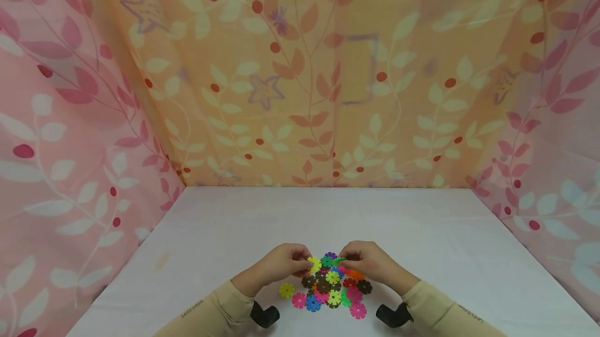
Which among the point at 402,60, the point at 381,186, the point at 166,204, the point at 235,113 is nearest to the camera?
the point at 402,60

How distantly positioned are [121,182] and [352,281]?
61.8cm

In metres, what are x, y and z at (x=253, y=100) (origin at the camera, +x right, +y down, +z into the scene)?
(-0.128, -0.204, 0.594)

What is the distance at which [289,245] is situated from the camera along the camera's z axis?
17.61 inches

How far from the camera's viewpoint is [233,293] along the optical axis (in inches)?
13.78

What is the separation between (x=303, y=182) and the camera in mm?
783

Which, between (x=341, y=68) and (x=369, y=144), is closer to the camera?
(x=341, y=68)

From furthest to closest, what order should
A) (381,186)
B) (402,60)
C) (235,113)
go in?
(381,186), (235,113), (402,60)

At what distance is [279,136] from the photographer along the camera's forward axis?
66.1cm

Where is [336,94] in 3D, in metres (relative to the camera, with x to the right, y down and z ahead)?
(0.094, -0.215, 0.573)

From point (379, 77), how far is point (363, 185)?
396 millimetres

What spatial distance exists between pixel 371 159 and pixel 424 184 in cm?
22.5

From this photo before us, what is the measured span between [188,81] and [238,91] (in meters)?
0.132

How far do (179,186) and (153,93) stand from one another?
0.349 meters

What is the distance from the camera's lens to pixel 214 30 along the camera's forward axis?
0.495m

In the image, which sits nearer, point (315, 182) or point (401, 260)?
point (401, 260)

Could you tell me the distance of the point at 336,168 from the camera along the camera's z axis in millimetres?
747

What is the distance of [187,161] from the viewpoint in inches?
29.28

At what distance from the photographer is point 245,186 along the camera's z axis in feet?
2.730

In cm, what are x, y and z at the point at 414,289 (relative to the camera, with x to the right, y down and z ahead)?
(18.3, 21.8, 35.4)

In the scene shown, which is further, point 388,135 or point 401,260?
point 388,135

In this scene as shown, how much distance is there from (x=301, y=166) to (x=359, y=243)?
1.193 ft

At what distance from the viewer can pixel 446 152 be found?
2.199ft
